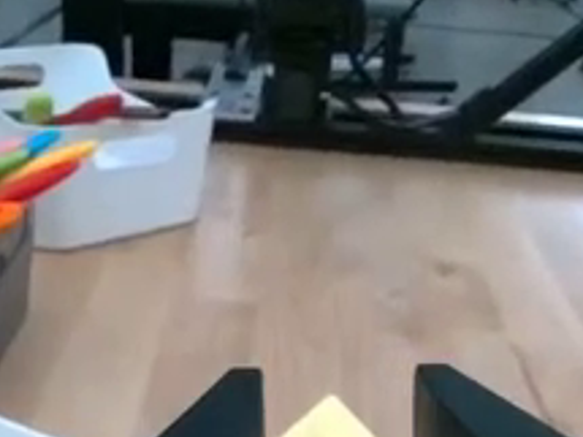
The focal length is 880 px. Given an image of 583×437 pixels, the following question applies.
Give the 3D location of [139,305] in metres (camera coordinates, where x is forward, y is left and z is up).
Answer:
(0.485, 0.085, -0.048)

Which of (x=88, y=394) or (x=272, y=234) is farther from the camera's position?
(x=272, y=234)

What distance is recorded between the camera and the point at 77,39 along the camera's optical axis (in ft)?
3.630

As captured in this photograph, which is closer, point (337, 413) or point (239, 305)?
point (337, 413)

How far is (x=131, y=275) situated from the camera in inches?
20.28

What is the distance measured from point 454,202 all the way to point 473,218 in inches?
1.19

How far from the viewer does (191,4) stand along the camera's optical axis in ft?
3.520

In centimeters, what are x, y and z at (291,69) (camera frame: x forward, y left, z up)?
(75.8, 0.1, 12.7)

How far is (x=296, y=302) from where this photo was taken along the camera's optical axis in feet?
1.645

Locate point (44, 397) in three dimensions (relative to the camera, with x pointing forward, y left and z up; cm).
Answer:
(39.5, 11.3, -8.2)

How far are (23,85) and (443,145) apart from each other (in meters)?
0.352

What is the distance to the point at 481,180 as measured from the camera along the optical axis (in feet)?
2.371

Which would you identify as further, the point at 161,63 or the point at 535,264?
the point at 161,63

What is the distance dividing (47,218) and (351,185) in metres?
0.251

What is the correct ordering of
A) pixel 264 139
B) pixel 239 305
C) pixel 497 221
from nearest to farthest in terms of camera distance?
1. pixel 239 305
2. pixel 497 221
3. pixel 264 139

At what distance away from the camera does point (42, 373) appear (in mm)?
414

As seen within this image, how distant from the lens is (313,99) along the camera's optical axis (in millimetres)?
763

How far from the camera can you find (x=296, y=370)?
1.434ft

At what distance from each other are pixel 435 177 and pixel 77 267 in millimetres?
322

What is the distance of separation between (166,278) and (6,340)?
115mm

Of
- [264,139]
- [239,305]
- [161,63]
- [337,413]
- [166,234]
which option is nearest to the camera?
[337,413]

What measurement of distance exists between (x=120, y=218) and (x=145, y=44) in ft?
2.012

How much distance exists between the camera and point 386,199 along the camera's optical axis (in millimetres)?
665
